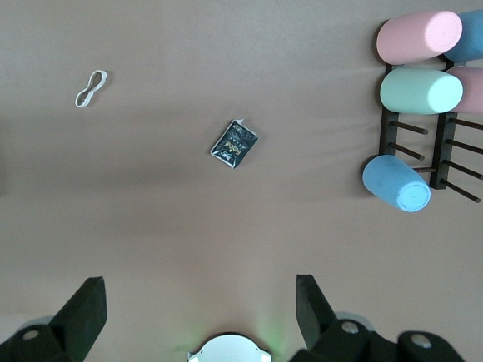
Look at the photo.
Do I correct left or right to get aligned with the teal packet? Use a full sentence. To bring the tool in line with the teal packet, nudge it right.
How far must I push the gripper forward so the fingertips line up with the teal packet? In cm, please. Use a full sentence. The teal packet lies ahead of the gripper tips, along the gripper axis, by 42.2 centimetres.
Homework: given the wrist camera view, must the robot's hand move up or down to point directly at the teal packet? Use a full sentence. Judging by the wrist camera, the tool tip reaches alignment with the teal packet by moving up.
